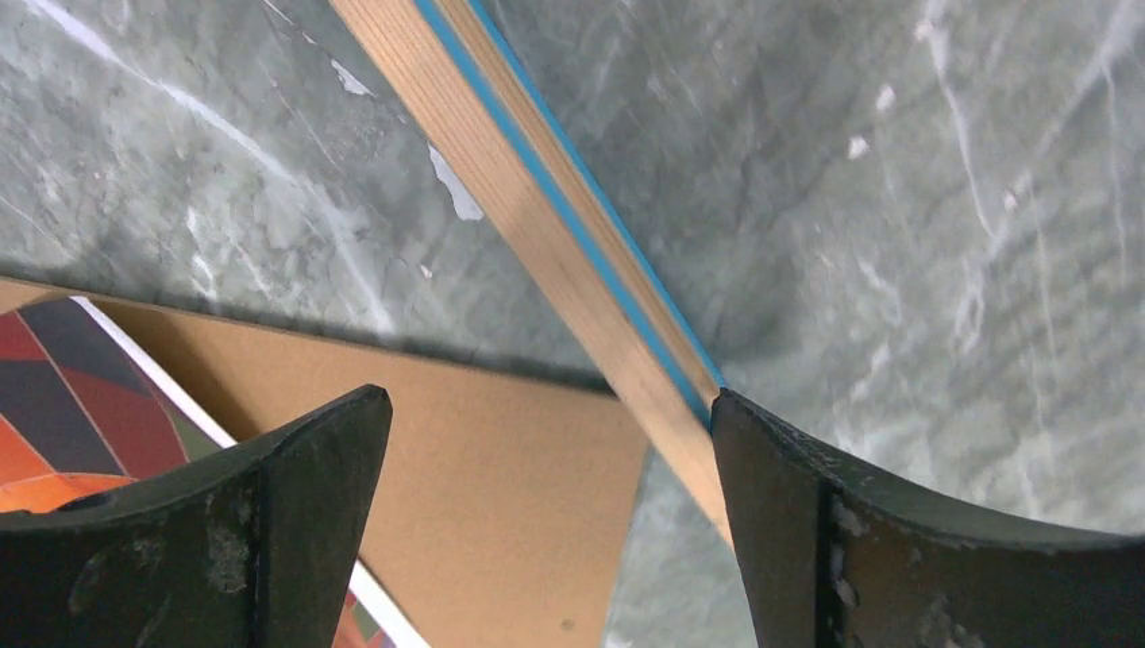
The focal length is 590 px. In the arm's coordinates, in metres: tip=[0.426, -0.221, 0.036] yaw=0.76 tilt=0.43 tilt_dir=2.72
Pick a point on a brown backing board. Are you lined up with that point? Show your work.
Brown backing board: pixel (515, 452)
Going straight down, the gripper lands at: (562, 355)
Gap right in the picture: about -0.016 m
Gap up in the picture: about -0.039 m
Picture right, in the arm's axes = (cos(yaw), sin(yaw)) = (cos(0.76), sin(0.76)) = (0.725, 0.689)
Picture up, in the arm's axes = (-sin(yaw), cos(yaw)) = (-0.689, 0.725)
Move = gap right * picture right + gap up * picture up = -0.016 * (0.725, 0.689) + (-0.039) * (-0.689, 0.725) = (0.015, -0.039) m
Target = tip + move = (0.426, -0.221) + (0.015, -0.039) = (0.441, -0.260) m
Distance to move = sqrt(0.015^2 + (-0.039)^2) = 0.042 m
Lined up (within 0.02 m)? 0.042 >= 0.02, so no
